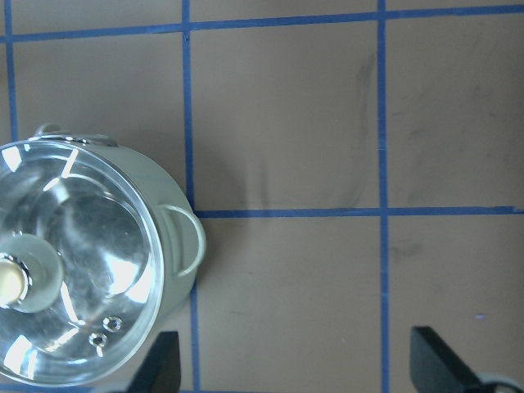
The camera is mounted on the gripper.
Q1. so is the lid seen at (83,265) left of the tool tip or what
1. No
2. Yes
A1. 2

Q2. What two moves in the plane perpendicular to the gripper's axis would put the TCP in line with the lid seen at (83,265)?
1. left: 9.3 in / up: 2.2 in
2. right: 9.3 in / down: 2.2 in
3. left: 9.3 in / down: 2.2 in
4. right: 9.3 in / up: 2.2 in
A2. 3

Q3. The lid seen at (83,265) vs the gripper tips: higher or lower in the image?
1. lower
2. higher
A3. 2

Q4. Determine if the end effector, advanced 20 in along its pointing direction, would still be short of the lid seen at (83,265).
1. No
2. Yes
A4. 1

